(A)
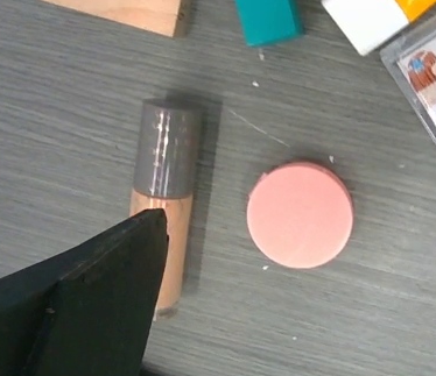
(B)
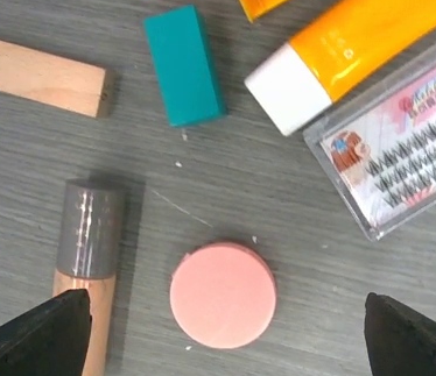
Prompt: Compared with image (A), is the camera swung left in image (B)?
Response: no

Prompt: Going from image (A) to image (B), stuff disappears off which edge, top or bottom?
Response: bottom

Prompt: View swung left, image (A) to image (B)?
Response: no

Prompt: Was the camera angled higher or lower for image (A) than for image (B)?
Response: lower

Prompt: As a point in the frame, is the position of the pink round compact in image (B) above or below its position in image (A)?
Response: below

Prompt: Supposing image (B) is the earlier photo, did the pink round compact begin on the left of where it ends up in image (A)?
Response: yes

